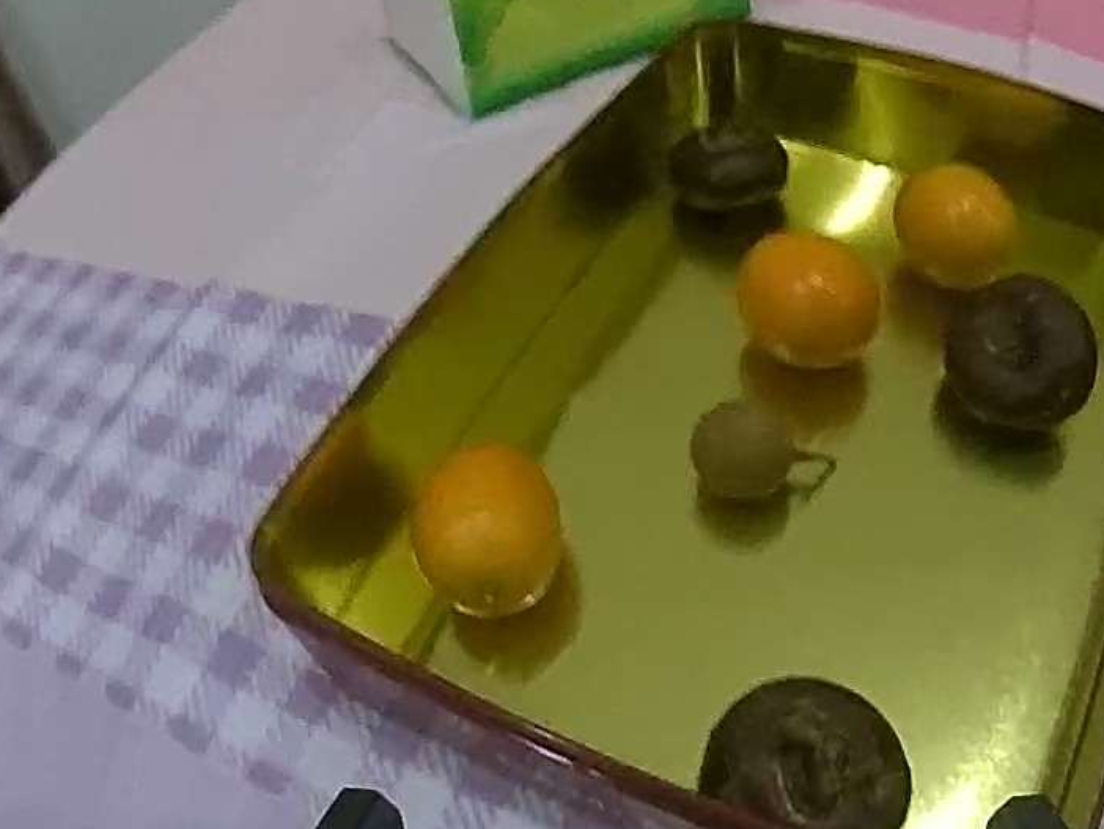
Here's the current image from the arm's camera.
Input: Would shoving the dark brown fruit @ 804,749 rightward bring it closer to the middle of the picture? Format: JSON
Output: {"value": "no"}
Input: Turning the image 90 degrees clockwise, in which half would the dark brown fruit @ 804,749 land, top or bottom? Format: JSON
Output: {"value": "bottom"}
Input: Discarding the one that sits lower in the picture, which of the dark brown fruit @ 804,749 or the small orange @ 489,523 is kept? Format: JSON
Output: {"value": "the small orange"}
